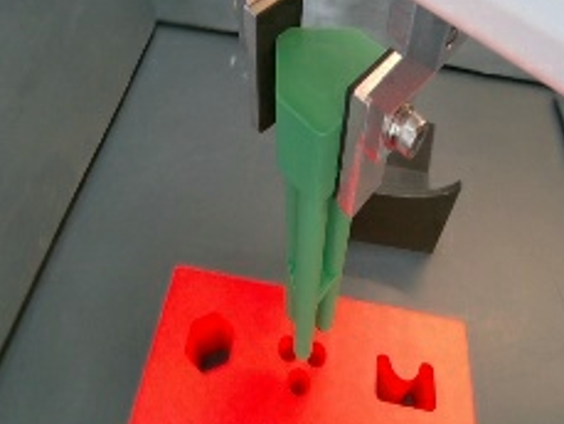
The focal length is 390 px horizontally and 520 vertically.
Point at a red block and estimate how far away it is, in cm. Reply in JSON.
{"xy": [378, 422], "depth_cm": 25.6}
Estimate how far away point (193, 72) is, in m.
0.494
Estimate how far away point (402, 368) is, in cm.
27.3
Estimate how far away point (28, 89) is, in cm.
36.7
